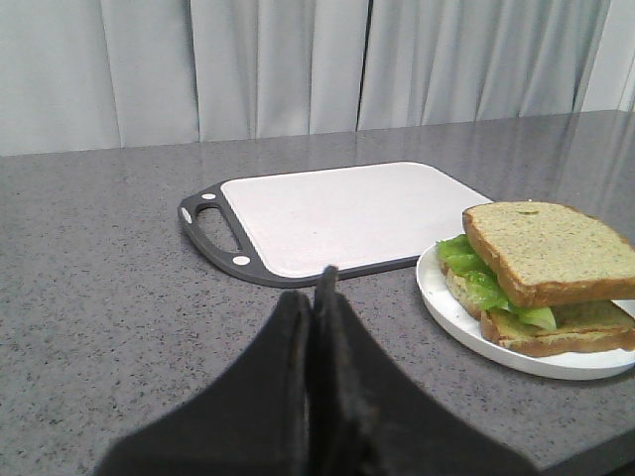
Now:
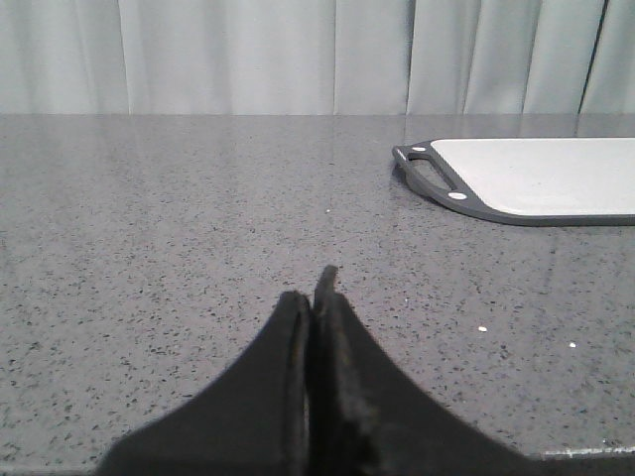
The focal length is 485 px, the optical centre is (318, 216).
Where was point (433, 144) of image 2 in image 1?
[222, 187]
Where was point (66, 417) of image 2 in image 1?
out of view
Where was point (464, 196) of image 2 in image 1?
[248, 260]
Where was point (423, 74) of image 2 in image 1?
[211, 103]
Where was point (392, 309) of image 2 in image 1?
hidden
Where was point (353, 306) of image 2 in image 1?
hidden
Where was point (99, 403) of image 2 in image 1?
out of view
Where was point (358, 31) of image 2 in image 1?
[135, 61]
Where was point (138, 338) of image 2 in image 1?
out of view
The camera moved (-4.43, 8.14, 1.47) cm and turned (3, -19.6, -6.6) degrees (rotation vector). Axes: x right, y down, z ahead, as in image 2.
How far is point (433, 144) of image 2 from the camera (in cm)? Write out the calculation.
In image 1: (222, 187)
Lens distortion: small
With the camera's turn undone = (222, 187) rotated by (-3, 19.6, 6.6) degrees = (392, 212)
Parallax in y = 212 - 144 = 68 px
Pixels from centre = 212 - 216 = -4 px
Depth = (focal length × move down - pixels from centre × move ahead) / parallax = (485 × 8.14 - (-4) × 1.47) / 68 = (3947.9 - (-5.88)) / 68 = 3953.78 / 68 = 58.1 cm
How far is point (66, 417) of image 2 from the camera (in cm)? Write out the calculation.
In image 1: out of view, so can't triangulate
Depth ≈ 20.2 cm
